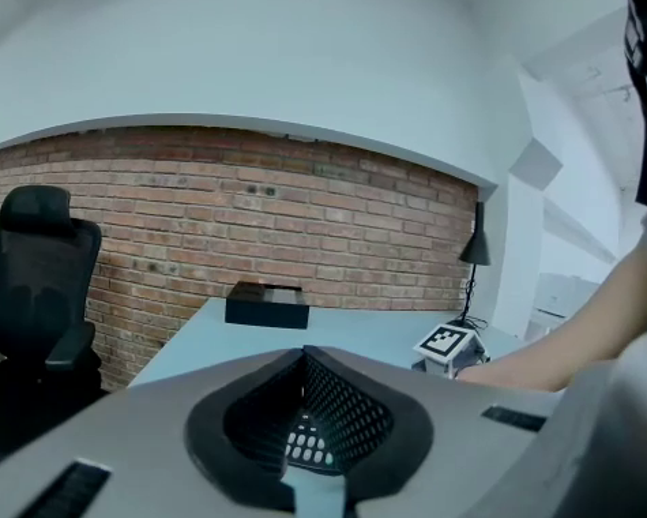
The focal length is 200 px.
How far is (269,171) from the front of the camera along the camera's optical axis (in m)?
0.719

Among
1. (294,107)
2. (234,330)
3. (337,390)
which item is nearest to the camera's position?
(337,390)

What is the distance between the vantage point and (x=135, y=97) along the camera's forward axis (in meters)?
0.433

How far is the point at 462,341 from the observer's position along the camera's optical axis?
0.772ft

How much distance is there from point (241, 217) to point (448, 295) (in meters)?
1.032

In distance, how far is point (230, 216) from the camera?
70.7 centimetres

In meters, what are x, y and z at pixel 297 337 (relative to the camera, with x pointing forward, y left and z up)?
(0.555, 0.070, -0.221)

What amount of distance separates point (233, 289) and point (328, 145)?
0.654 metres

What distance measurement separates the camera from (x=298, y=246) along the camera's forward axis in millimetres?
780

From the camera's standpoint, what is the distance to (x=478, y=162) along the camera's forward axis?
2.558ft

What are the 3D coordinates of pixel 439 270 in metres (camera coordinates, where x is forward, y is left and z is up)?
(0.938, -0.558, -0.059)

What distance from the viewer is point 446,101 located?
0.706 metres

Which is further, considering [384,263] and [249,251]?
[384,263]

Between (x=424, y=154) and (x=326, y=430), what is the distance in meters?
0.880

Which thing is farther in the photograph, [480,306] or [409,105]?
[480,306]

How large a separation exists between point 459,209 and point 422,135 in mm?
437

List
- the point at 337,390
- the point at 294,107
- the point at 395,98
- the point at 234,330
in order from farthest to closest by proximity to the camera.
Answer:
the point at 395,98
the point at 294,107
the point at 234,330
the point at 337,390

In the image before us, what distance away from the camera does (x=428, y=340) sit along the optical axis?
275 mm

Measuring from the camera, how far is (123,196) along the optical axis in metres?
0.585

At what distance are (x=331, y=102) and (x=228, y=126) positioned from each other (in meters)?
0.378

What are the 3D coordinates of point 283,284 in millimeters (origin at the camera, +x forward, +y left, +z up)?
(784, 152, -99)

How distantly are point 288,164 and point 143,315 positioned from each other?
867mm

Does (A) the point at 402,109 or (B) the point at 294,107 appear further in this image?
(A) the point at 402,109
